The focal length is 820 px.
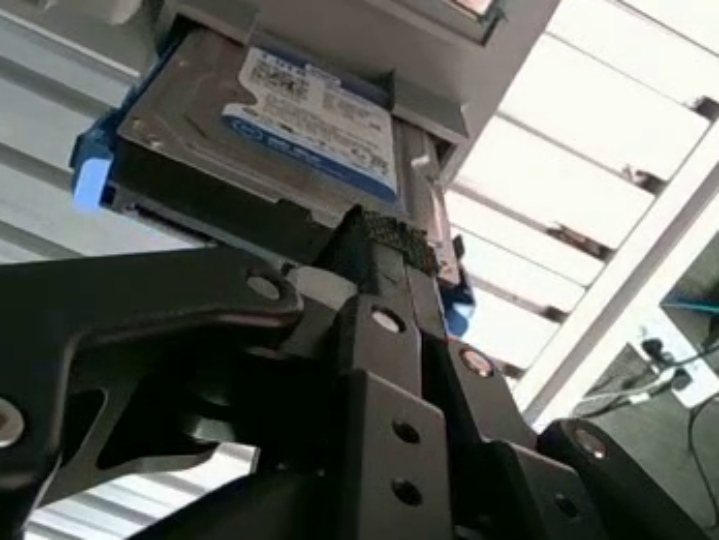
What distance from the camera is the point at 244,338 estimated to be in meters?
0.105

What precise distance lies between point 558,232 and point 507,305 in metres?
0.045

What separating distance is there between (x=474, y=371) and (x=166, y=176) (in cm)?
12.0

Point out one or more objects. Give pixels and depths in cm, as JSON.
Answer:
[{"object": "disk", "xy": [269, 125], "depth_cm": 25.8}]

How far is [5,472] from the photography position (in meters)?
0.065

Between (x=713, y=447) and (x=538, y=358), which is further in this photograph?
(x=713, y=447)

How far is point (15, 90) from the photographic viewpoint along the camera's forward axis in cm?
36.4

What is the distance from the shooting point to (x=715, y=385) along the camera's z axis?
57.11 inches

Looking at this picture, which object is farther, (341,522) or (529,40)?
(529,40)

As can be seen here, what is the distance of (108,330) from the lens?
0.089 m

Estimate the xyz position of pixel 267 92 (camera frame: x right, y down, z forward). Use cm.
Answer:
(-3.2, -6.1, 28.3)

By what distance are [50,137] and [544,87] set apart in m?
0.223

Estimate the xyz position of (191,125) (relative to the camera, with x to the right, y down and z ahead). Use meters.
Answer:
(-0.048, -0.041, 0.231)

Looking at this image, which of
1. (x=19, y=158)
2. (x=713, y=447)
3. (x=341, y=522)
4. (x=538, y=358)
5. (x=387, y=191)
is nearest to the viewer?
(x=341, y=522)

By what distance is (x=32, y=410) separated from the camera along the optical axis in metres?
0.072

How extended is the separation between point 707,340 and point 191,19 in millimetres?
1244

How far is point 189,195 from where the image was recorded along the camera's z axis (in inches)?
8.59

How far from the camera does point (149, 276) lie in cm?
10.1
